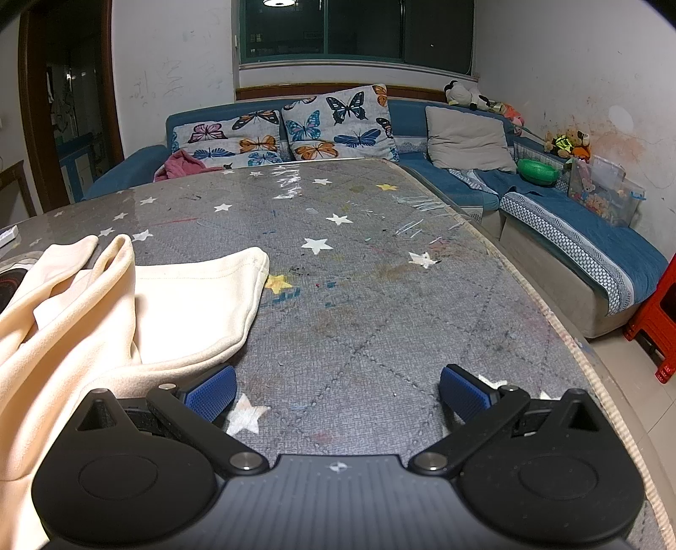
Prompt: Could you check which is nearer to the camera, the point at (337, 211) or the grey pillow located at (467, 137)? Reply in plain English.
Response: Checking the point at (337, 211) against the grey pillow located at (467, 137), the one with less depth is the point at (337, 211).

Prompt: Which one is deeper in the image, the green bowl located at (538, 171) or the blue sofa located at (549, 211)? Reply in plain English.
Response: Depth comparison of the blue sofa located at (549, 211) and the green bowl located at (538, 171): the farther is the green bowl.

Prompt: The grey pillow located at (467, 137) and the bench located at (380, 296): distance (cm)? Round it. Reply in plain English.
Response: The 3D distance between the grey pillow located at (467, 137) and the bench located at (380, 296) comes to 186cm.

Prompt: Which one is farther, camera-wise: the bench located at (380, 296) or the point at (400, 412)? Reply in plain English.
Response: For the bench located at (380, 296) versus the point at (400, 412), the deeper object is the bench located at (380, 296).

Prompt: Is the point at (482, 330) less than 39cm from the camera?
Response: Yes

